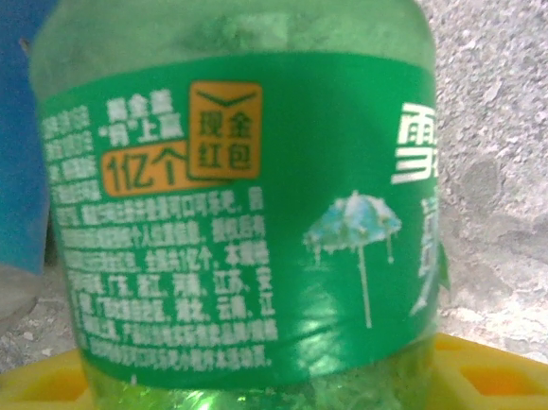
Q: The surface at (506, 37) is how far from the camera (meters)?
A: Approximately 0.092 m.
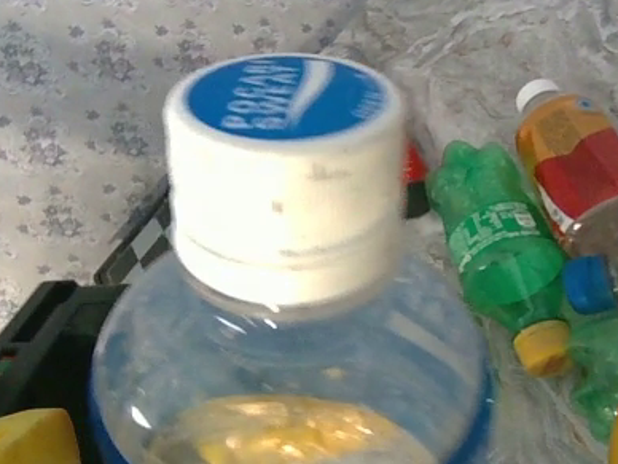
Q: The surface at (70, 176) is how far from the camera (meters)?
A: Approximately 0.676 m.
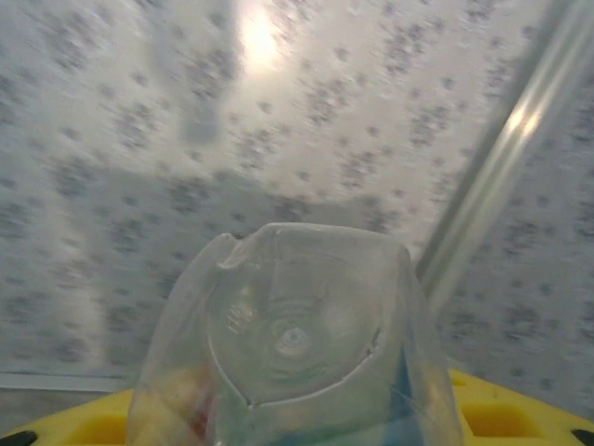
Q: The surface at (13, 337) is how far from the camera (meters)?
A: Approximately 0.518 m.
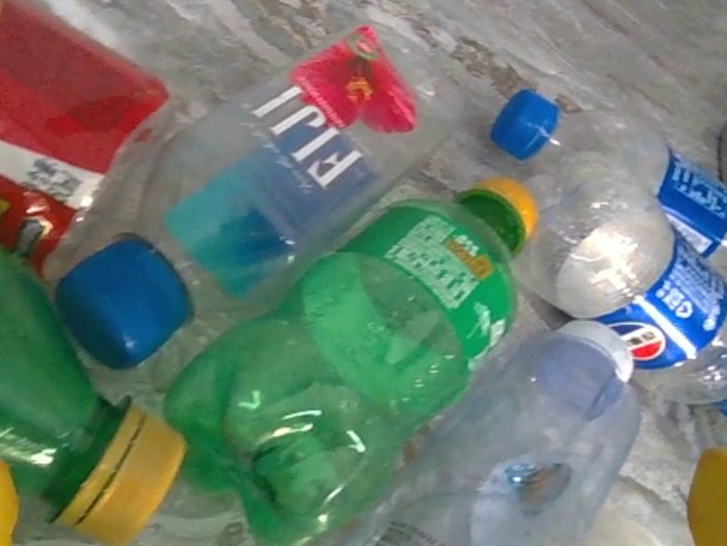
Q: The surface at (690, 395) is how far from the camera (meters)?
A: Approximately 0.306 m.
